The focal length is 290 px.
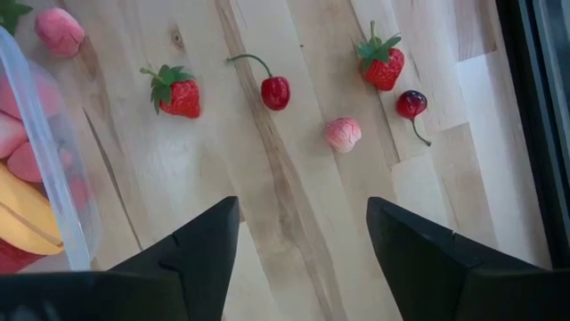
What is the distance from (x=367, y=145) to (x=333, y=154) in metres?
0.031

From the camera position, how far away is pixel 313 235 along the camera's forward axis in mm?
252

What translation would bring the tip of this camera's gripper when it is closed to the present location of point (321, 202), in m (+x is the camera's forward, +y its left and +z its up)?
(0.141, -0.022, -0.018)

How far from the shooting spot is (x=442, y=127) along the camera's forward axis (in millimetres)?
261

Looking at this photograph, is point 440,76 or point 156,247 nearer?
point 156,247

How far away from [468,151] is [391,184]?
8.1cm

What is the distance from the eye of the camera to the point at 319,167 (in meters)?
0.248

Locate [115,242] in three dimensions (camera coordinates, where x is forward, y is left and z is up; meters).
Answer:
(0.229, 0.133, -0.066)

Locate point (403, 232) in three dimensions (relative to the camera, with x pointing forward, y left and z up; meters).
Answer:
(0.083, -0.034, -0.021)

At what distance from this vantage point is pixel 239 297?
0.809 feet

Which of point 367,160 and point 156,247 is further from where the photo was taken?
point 367,160

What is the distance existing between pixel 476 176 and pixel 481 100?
7.0 centimetres

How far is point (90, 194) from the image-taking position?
22.4 cm

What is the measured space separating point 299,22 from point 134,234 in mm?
215

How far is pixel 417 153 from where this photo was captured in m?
0.259

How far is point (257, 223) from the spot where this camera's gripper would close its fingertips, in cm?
14.3

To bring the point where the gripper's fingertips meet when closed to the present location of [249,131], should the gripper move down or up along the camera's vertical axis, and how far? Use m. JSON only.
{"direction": "up", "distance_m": 0.042}

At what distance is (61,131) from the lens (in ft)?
0.703

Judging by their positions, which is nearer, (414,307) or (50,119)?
(414,307)

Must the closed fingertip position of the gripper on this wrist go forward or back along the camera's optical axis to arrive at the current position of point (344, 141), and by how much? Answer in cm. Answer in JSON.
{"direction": "forward", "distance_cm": 11.7}

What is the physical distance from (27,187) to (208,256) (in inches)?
7.56

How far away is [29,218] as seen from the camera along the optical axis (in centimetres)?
18.4

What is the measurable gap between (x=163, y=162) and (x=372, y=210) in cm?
18.0

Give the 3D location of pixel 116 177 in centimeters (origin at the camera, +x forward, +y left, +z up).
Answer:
(22.6, 13.0, -1.4)

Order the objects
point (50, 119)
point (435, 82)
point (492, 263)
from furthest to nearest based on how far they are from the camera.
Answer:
point (435, 82)
point (50, 119)
point (492, 263)

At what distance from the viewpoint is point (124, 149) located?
0.225 meters

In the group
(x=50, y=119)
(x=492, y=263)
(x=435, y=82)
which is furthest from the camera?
(x=435, y=82)
